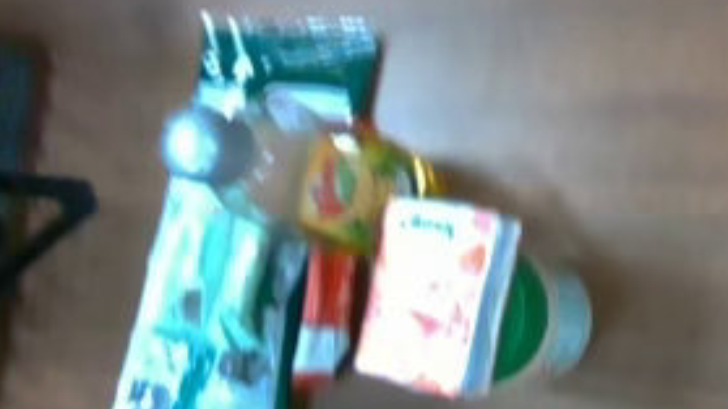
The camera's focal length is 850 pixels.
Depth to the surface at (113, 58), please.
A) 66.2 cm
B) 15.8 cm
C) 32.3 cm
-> A
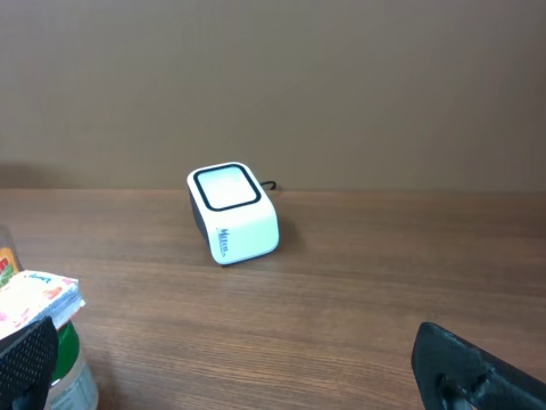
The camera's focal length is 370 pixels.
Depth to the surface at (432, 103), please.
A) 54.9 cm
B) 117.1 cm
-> A
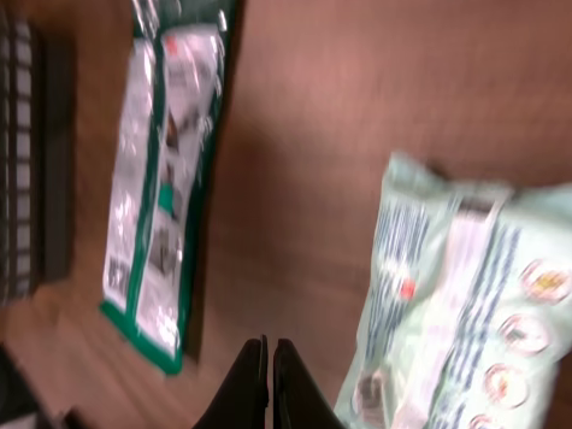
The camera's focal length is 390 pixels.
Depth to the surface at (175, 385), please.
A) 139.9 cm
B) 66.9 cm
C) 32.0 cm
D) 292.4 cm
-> C
